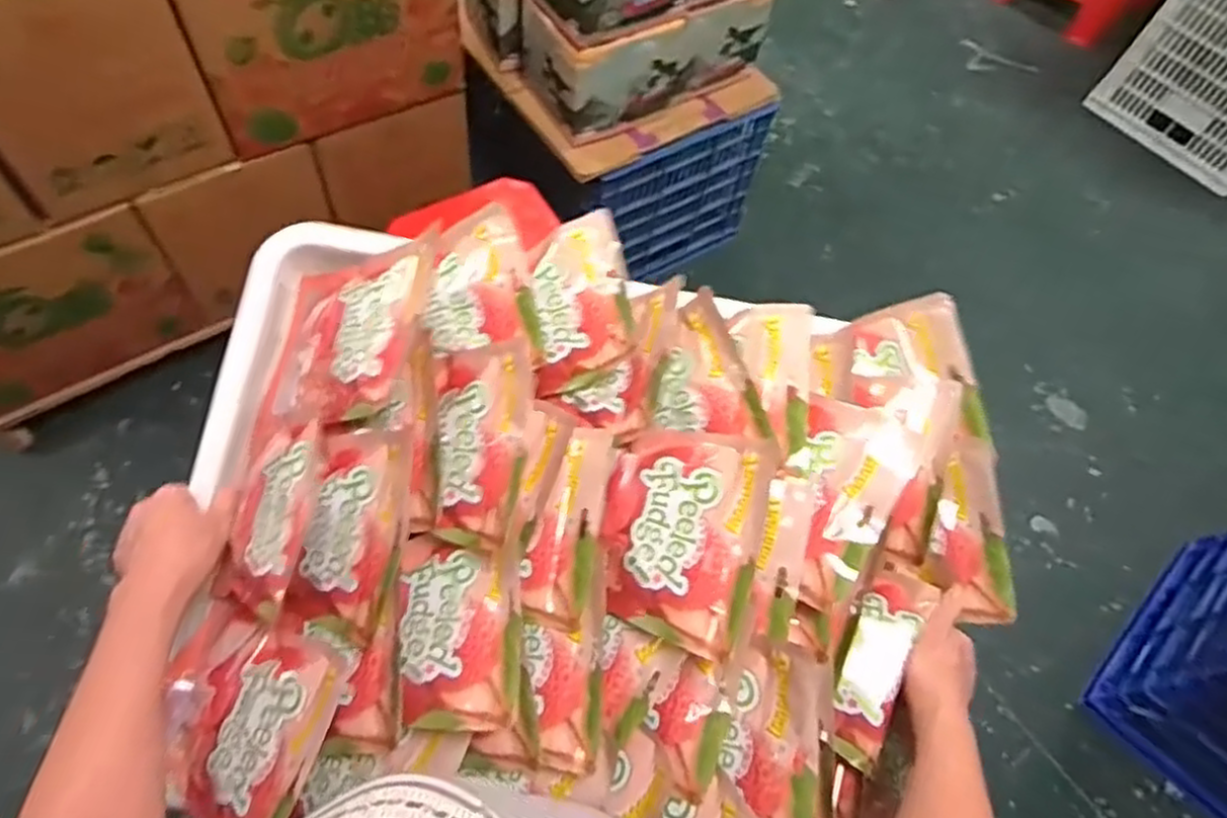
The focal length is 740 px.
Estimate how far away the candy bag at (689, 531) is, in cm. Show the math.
Edges: (706, 433), (667, 641)
Actual size: about 15.4 cm
Size in the image = sqrt((706 - 667)^2 + (641 - 433)^2) = 212 px
Distance from the camera = focal length * actual size / size in the image = 740 * 15.4 / 212 = 53.8 cm
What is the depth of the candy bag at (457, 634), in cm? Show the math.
Edges: (457, 546), (457, 731)
Actual size: about 13.2 cm
Size in the image = 731 - 546 = 185 px
Distance from the camera = focal length * actual size / size in the image = 740 * 13.2 / 185 = 52.8 cm
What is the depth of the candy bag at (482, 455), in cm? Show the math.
Edges: (492, 344), (482, 545)
Actual size: about 15.2 cm
Size in the image = sqrt((492 - 482)^2 + (545 - 344)^2) = 201 px
Distance from the camera = focal length * actual size / size in the image = 740 * 15.2 / 201 = 56.0 cm
